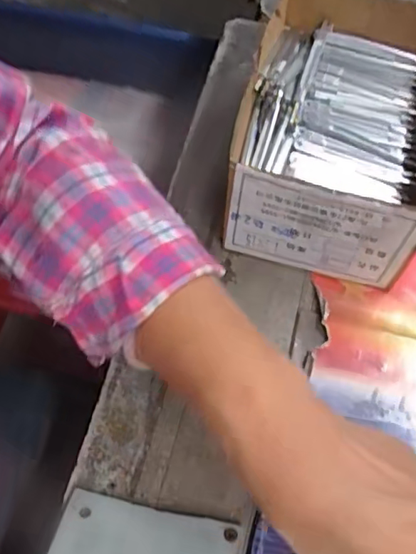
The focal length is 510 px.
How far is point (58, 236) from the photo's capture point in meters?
0.247

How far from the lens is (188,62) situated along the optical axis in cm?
61.3

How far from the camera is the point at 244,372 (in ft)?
0.685

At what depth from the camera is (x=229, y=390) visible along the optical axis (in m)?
0.207

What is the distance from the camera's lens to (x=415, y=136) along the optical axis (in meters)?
0.373

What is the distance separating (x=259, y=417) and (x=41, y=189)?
0.143 metres

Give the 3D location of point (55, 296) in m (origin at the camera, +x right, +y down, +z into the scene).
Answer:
(-0.074, 0.013, 0.254)

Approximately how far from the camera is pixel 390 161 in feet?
1.151

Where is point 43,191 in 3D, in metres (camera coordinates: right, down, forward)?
(-0.074, -0.033, 0.251)

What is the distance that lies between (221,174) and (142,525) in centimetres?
33.8

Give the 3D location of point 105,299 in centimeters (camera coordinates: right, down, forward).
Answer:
(-4.8, 1.4, 24.3)

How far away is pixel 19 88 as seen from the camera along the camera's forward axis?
27.6 cm

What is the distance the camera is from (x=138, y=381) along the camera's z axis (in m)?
0.299

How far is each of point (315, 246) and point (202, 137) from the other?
0.635 ft

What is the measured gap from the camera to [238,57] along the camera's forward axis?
17.64 inches
